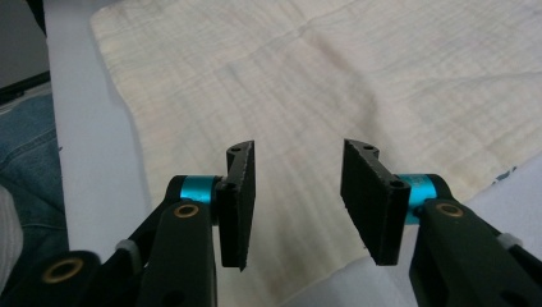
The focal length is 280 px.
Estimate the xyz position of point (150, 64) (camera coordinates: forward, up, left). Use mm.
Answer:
(212, 68, 92)

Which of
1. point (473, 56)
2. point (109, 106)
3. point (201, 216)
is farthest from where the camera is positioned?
point (109, 106)

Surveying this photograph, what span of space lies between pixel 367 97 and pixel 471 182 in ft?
0.226

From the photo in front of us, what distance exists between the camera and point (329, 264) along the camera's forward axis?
0.395 ft

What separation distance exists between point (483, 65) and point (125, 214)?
0.223 meters

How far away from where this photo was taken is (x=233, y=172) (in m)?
0.081

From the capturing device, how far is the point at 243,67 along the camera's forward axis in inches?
7.67

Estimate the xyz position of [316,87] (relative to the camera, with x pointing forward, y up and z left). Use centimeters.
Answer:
(17.5, 4.1, -2.9)

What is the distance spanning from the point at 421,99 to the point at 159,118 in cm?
16.1

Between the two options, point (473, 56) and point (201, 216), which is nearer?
point (201, 216)

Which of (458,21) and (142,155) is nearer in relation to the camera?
(142,155)

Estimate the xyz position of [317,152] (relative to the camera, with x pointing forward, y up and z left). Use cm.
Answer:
(15.0, 0.0, -2.5)

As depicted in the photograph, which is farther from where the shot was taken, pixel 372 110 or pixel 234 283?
pixel 372 110

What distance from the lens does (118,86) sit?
0.204 meters

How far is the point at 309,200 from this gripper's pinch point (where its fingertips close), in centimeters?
3.1

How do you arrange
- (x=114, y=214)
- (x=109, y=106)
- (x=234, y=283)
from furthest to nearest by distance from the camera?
(x=109, y=106) > (x=114, y=214) > (x=234, y=283)

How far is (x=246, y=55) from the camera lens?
20.1 centimetres

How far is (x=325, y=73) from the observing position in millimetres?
180

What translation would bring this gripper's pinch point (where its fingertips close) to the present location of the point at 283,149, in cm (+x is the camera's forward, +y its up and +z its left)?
(4.2, 0.9, 0.2)

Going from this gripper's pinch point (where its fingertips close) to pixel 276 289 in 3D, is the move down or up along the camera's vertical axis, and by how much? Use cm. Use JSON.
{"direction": "down", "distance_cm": 5.2}

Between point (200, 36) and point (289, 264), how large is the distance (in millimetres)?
185

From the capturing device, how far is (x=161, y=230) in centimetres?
6.1

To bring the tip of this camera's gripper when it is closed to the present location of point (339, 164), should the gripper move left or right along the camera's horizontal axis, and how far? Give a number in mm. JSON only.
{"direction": "right", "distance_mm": 27}

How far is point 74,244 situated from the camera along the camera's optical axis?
14.4 cm

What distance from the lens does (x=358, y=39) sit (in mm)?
193

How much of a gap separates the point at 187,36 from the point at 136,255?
202 millimetres

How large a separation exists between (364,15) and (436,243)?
0.632ft
